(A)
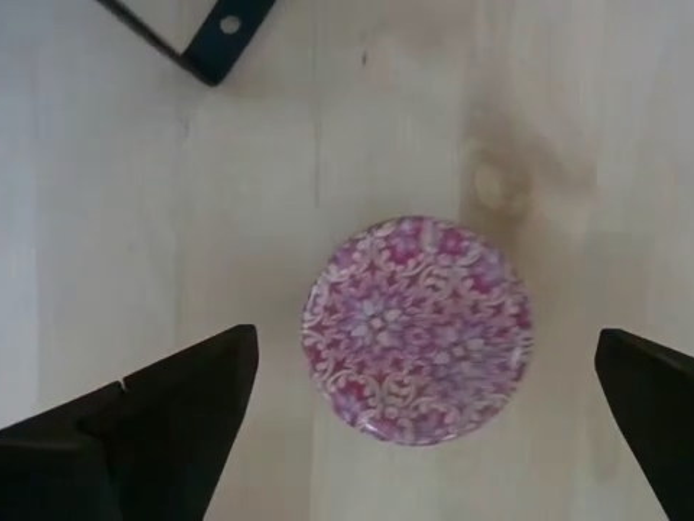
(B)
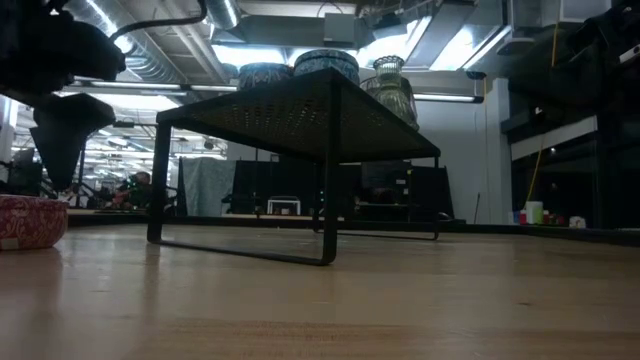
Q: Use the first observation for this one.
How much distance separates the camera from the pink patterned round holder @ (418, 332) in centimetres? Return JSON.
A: {"result_cm": 12.2}
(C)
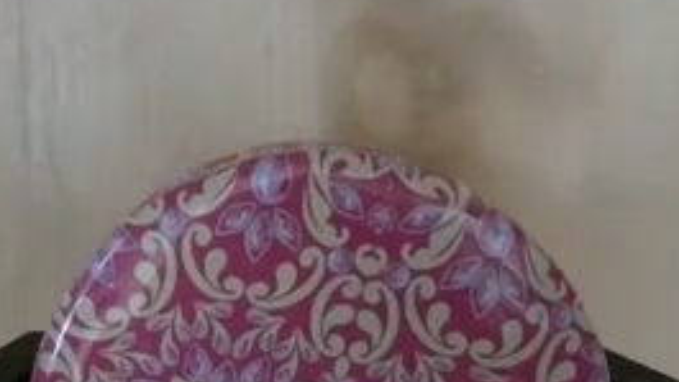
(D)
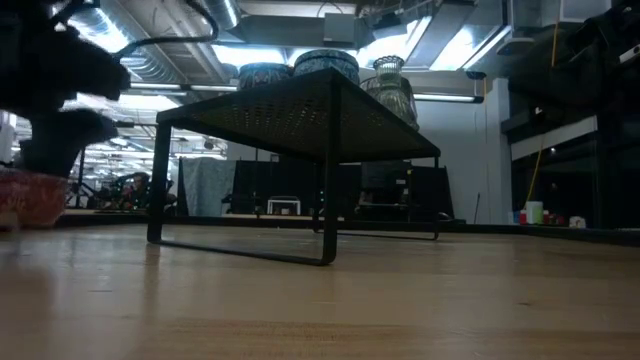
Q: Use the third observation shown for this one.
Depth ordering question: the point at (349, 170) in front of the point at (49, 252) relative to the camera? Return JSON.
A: {"result": true}
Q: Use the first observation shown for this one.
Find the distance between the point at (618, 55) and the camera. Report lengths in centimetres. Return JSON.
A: {"result_cm": 15.5}
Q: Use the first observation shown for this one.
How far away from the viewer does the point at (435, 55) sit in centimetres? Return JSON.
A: {"result_cm": 15.7}
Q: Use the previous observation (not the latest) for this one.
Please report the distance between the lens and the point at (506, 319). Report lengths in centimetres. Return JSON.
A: {"result_cm": 8.3}
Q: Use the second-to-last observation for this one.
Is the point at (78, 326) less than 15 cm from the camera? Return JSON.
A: {"result": true}
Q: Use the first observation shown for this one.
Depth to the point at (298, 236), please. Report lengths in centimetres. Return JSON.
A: {"result_cm": 16.1}
